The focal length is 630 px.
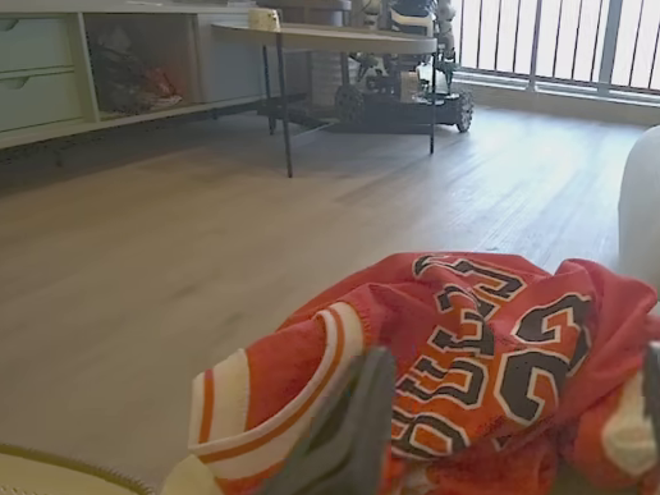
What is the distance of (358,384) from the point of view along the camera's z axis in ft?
0.306

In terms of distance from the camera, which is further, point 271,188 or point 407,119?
point 407,119

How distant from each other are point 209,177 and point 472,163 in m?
1.003

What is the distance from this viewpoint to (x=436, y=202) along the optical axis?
207.0 cm

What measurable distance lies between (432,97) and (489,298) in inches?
114.09

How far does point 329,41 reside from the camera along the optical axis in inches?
87.17

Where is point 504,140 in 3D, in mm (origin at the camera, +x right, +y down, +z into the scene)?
(845, -538, 3042)

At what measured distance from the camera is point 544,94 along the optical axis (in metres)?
3.905

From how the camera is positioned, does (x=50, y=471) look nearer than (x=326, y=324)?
No

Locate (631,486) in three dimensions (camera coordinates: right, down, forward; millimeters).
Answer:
(146, 119, 276)

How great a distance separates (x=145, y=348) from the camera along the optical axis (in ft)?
4.182

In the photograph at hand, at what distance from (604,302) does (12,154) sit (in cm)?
249.1

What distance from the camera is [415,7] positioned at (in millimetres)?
3003

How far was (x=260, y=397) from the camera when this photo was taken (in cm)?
26.3

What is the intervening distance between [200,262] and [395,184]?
862 millimetres

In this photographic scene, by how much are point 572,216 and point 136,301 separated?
4.204 ft

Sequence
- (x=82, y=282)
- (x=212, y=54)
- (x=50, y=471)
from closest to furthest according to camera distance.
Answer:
(x=50, y=471), (x=82, y=282), (x=212, y=54)

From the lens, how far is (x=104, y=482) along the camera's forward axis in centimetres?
69.2

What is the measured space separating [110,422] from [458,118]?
2.520 meters

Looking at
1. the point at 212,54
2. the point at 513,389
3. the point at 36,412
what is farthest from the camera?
the point at 212,54

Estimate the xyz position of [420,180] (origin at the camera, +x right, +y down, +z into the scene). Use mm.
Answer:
(330, -246, 2337)

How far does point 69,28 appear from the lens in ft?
7.198

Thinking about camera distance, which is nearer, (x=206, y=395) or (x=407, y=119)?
(x=206, y=395)
